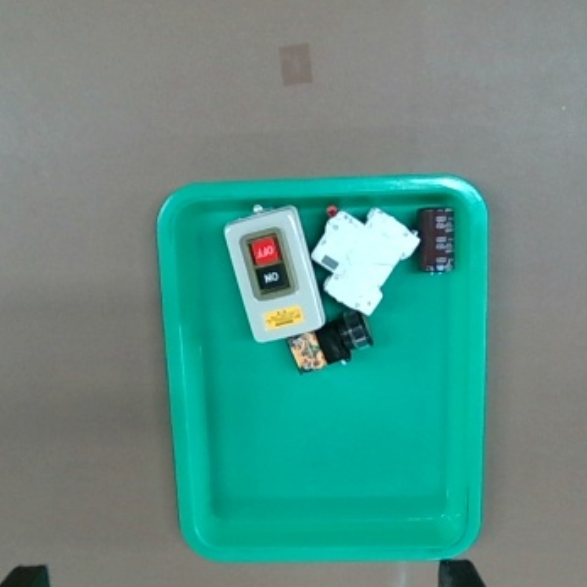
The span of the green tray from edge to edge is 26 cm.
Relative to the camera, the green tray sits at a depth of 60 cm.
